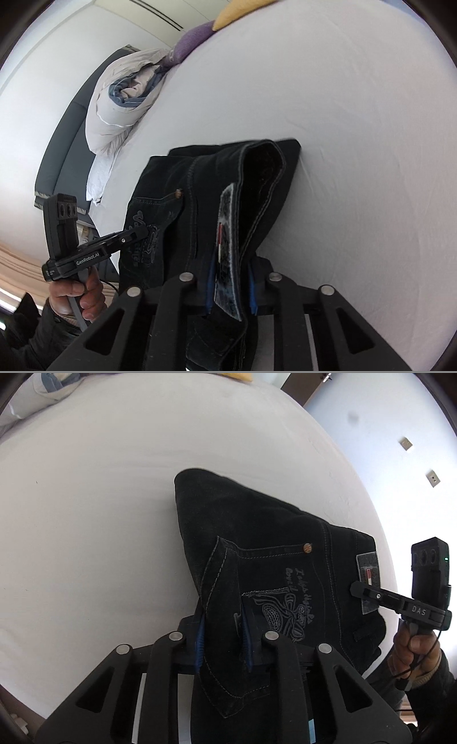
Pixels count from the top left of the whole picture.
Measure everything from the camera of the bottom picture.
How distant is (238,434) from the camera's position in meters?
0.258

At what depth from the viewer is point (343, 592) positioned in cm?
17.7

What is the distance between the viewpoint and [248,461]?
9.30 inches

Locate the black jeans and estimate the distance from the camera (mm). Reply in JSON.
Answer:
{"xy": [257, 550], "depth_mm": 155}

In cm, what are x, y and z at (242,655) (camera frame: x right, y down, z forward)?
(1.0, 5.8, 9.7)

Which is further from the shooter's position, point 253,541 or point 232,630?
point 253,541

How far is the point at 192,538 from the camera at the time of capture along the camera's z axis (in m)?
0.125

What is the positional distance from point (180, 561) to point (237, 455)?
0.185 m

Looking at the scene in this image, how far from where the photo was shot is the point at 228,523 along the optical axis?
14.5 cm

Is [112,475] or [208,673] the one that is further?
[112,475]

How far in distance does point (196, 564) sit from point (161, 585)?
4.4cm

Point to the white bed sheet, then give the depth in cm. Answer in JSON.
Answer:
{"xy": [114, 487], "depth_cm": 15.5}

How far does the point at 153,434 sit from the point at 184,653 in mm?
281

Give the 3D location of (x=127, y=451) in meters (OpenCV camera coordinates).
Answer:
(-0.131, -0.144, 0.176)

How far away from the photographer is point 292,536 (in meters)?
0.169

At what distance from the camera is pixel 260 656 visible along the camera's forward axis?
0.230ft

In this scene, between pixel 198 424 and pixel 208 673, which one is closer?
pixel 208 673

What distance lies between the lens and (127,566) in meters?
0.135

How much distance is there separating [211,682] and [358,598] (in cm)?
20.3
